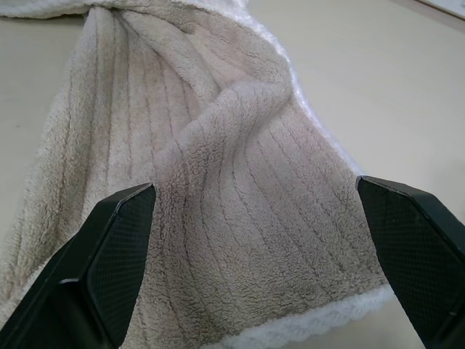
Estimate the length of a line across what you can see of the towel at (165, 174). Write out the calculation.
Actual size ≈ 14.1 cm
Opposite edges: (30, 174), (356, 174)
Size in the image = 356 - 30 = 326 px
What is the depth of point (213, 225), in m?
0.115
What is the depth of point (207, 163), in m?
0.125
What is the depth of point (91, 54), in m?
0.170
